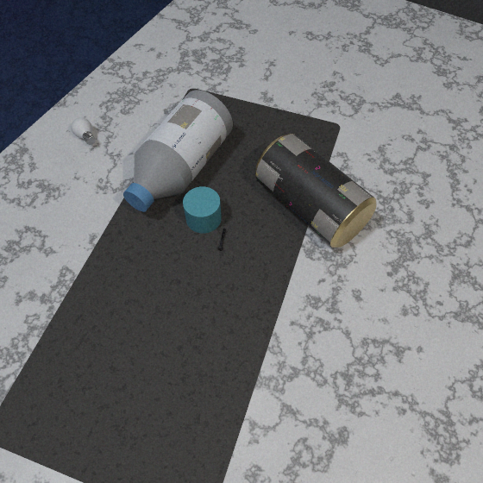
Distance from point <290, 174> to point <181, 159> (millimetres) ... 115
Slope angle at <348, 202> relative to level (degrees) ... 10
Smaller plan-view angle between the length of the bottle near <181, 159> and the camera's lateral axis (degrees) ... 60
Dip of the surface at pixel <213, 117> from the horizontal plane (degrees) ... 42
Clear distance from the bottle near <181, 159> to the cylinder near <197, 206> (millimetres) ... 9
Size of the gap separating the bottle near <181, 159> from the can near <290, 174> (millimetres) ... 57
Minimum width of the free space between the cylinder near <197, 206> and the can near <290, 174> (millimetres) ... 48
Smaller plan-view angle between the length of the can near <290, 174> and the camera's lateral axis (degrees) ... 49
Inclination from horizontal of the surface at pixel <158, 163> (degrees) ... 38
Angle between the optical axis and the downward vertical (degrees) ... 31
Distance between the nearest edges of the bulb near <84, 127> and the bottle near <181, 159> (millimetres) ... 79
